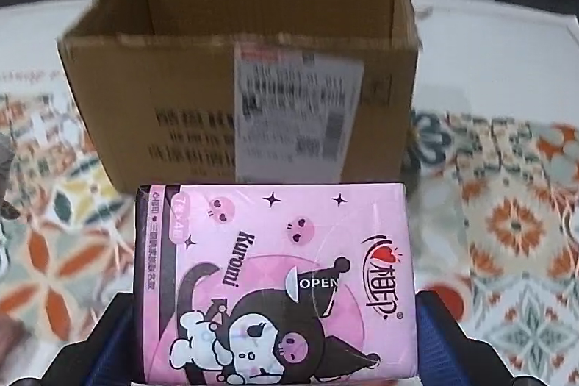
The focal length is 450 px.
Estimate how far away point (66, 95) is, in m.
0.496
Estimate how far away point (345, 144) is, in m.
0.283
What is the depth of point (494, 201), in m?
0.347
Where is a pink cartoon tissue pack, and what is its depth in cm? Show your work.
Position in the image: (258, 286)
Edges: (134, 287), (413, 285)
Span in pixels = sqrt((413 - 134)**2 + (287 - 285)**2) = 279 px
Real span ~ 6.8 cm
Distance from the camera = focal length * real span / span in pixels = 450 * 6.8 / 279 = 11.0 cm
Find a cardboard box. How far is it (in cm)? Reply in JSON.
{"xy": [148, 56], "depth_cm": 26.1}
